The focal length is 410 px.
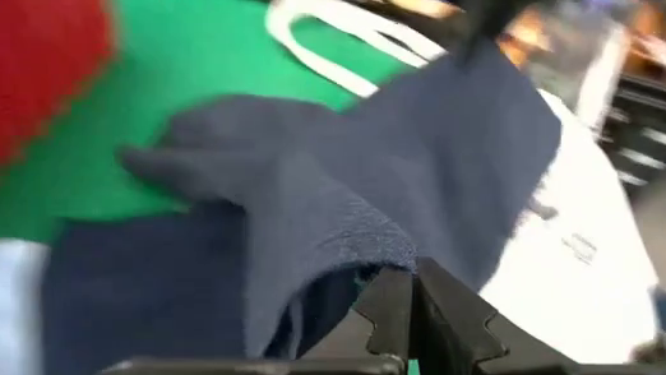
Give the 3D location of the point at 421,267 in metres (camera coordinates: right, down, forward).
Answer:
(0.021, 0.019, 0.097)

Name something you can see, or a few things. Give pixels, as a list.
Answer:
- navy garment (377, 259)

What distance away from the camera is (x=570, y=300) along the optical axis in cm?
34.4

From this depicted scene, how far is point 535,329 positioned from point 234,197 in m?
0.263

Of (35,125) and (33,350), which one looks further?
(35,125)

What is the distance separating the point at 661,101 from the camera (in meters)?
0.578

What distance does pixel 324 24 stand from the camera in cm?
59.5

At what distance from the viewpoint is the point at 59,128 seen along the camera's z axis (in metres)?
0.402

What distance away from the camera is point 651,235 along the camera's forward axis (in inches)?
60.84

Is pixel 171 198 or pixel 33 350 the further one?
pixel 171 198

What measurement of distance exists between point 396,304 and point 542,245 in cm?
36.4

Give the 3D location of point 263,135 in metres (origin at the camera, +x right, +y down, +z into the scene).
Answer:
(-0.058, -0.043, 0.355)

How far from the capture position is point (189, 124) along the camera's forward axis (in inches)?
14.69

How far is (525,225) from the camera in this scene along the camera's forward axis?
15.66 inches

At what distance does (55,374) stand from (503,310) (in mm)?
308

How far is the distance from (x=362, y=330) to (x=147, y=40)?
537mm

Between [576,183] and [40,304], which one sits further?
[576,183]

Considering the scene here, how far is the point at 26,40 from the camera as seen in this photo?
34.7 cm
